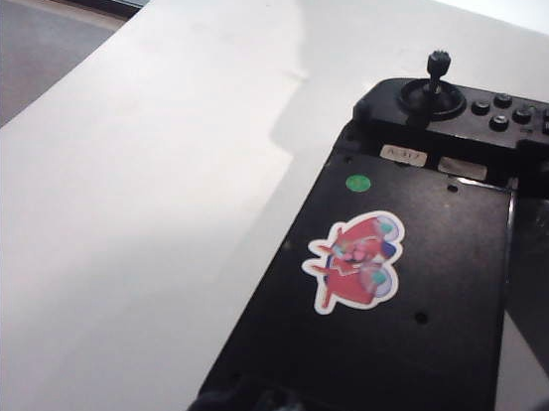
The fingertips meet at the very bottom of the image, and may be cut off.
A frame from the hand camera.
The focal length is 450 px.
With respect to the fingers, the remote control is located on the right.
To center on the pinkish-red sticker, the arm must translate right.
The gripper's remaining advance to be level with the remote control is 5.0 centimetres.
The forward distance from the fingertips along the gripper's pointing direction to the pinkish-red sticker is 7.1 centimetres.
